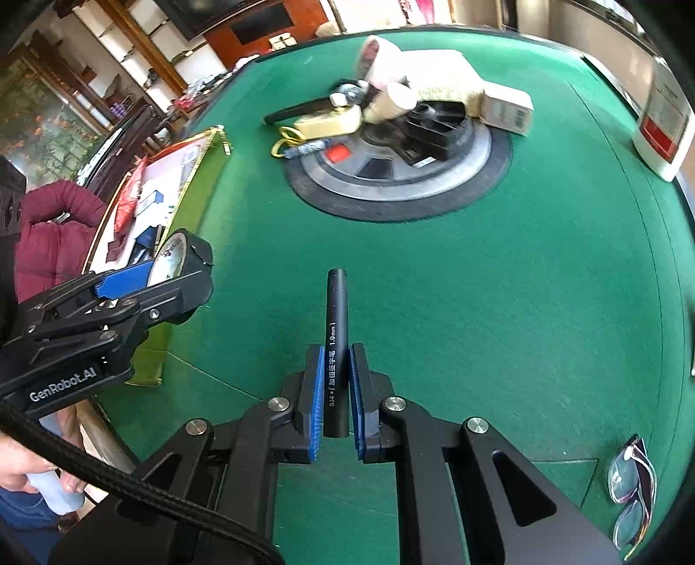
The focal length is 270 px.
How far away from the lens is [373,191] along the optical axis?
0.675 ft

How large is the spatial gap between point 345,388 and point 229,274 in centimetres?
16.1

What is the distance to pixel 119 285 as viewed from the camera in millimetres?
140

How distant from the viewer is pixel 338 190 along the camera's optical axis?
0.218 metres

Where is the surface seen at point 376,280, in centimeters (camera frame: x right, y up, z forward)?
(2.8, 0.3, 17.8)

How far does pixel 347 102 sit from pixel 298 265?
0.165 meters

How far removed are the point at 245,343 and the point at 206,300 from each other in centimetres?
6.6

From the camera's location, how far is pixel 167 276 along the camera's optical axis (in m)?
0.163

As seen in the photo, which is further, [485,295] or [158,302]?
[485,295]

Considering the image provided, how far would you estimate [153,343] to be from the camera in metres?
0.200

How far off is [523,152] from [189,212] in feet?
1.096

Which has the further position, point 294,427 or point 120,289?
point 120,289

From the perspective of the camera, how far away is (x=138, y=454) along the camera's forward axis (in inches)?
7.41

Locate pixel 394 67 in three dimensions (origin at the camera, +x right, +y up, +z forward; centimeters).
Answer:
(5.8, 21.2, 19.2)

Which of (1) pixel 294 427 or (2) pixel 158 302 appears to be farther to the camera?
(2) pixel 158 302

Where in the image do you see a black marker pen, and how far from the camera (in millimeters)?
(337,313), 128 millimeters

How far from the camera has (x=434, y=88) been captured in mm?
183

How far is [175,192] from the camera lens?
0.281 m
